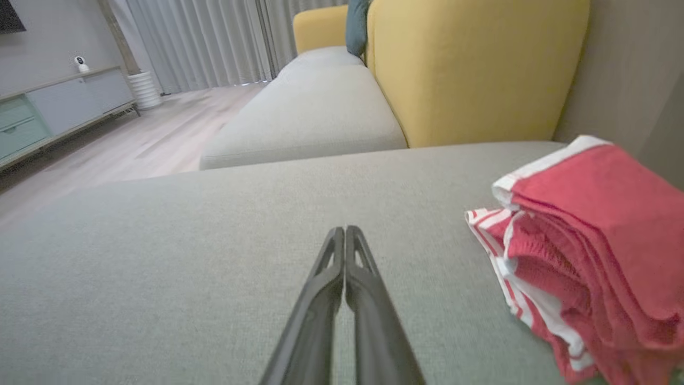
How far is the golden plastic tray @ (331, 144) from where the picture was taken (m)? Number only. Not in this picture
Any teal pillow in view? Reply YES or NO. YES
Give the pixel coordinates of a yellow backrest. (470, 70)
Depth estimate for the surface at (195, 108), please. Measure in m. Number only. 2.7
